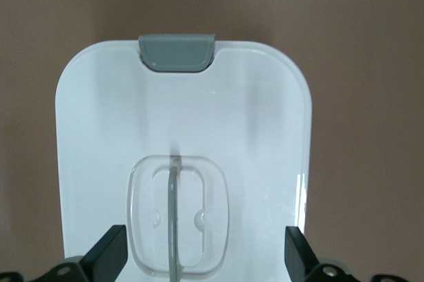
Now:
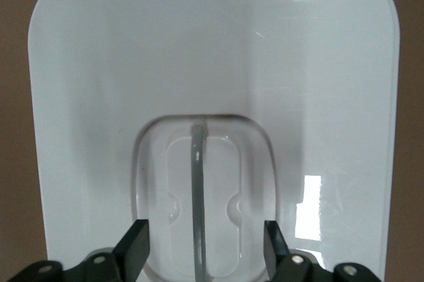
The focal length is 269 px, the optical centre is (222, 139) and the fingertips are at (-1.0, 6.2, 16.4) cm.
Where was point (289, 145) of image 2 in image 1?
[237, 178]
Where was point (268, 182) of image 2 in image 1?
[223, 202]
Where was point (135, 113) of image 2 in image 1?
[131, 152]
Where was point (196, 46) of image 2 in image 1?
[175, 110]
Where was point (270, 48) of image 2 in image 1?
[225, 114]
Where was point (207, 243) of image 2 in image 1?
[179, 243]
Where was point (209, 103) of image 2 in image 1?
[183, 148]
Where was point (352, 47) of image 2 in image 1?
[280, 116]
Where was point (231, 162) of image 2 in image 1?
[197, 187]
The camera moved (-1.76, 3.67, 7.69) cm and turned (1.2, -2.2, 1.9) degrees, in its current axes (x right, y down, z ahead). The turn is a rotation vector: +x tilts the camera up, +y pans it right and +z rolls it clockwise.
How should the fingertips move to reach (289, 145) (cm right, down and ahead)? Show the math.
In image 1: (237, 178)
Lens distortion: small
Without the rotation = (237, 178) rotated by (-1.2, 2.2, -1.9) degrees = (249, 183)
Shift in x = 249 − 289 = -40 px
Pixels from centre = 249 − 222 = 27 px
Depth = (focal length × move right − pixels from centre × move ahead) / shift = (269 × (-1.76) − 27 × 7.69) / (-40) = (-473.44 − 207.63) / (-40) = -681.07 / (-40) = 17.0 cm
Right of the camera = (x − centre x) × depth / focal length = (289 − 222) × 17.0 / 269 = 4.2 cm
Down from the camera = (y − centre y) × depth / focal length = (145 − 139) × 17.0 / 269 = 0.4 cm
Offset = (right, down, depth) − fingertips = (4.2, 0.4, 17.0) − (-1.0, 6.2, 16.4) = (5.2, -5.8, 0.6) cm
Between the fingers? no
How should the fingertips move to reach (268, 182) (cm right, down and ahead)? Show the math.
In image 1: (223, 202)
Lens distortion: small
Without the rotation = (223, 202) rotated by (-1.2, 2.2, -1.9) degrees = (236, 208)
Shift in x = 236 − 268 = -32 px
Pixels from centre = 236 − 222 = 14 px
Depth = (focal length × move right − pixels from centre × move ahead) / shift = (269 × (-1.76) − 14 × 7.69) / (-32) = (-473.44 − 107.66) / (-32) = -581.1 / (-32) = 18.2 cm
Right of the camera = (x − centre x) × depth / focal length = (268 − 222) × 18.2 / 269 = 3.1 cm
Down from the camera = (y − centre y) × depth / focal length = (182 − 139) × 18.2 / 269 = 2.9 cm
Offset = (right, down, depth) − fingertips = (3.1, 2.9, 18.2) − (-1.0, 6.2, 16.4) = (4.1, -3.3, 1.8) cm
Between the fingers? no
